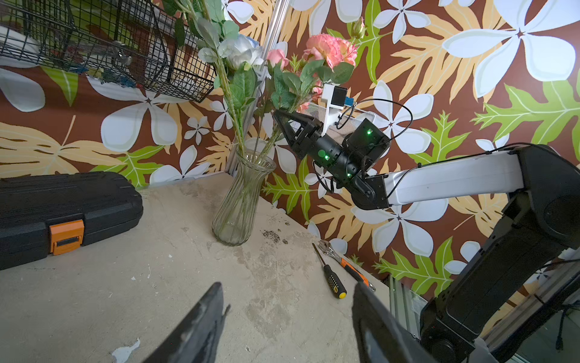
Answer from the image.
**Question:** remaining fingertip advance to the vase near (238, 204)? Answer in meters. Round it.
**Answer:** 0.35 m

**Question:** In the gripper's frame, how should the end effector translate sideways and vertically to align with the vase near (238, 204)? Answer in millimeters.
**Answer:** Left 122 mm / down 185 mm

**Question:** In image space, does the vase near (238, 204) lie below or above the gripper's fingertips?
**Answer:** Above

